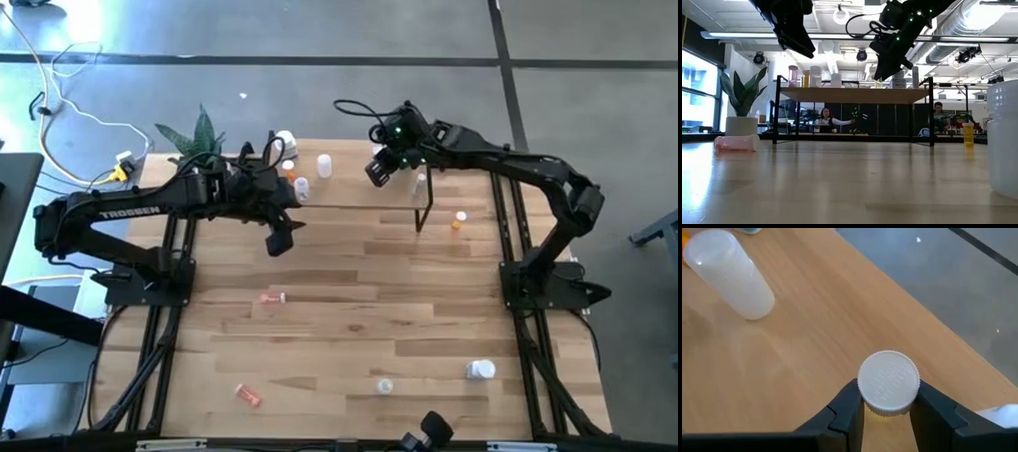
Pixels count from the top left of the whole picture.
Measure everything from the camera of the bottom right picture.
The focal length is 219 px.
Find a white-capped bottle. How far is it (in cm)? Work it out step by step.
Location: (888, 382)
Edge pixels: (857, 383), (920, 383)
Size in the image = 920 - 857 = 63 px
True size ~ 2.6 cm
Distance from the camera = focal length * true size / size in the image = 219 * 2.6 / 63 = 9.0 cm
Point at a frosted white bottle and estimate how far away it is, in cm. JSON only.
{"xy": [727, 274], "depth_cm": 13.6}
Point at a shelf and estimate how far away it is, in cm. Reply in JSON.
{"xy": [782, 383], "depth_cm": 16.0}
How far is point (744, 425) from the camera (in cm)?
15.0
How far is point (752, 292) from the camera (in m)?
0.16
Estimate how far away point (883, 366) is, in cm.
9.2
